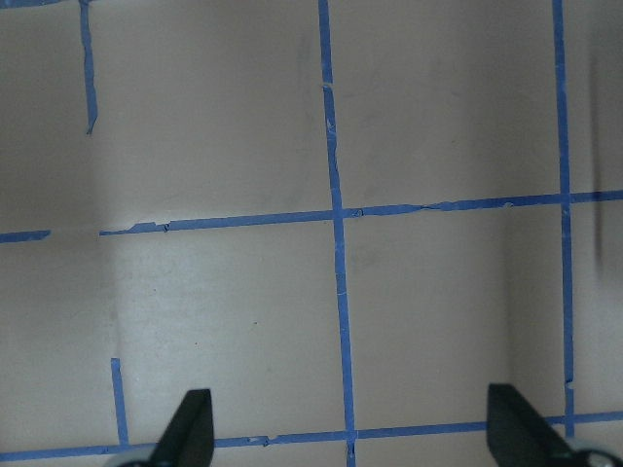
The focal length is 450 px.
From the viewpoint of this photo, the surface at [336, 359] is 483 millimeters away.
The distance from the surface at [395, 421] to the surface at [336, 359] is 94 millimeters.
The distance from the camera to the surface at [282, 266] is 476 millimeters.
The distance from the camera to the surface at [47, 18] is 459 millimeters.
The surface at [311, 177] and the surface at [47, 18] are 315 millimeters apart.
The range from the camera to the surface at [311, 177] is 470 millimeters.
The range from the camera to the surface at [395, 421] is 488 millimeters.
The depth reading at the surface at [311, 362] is 483 millimeters.
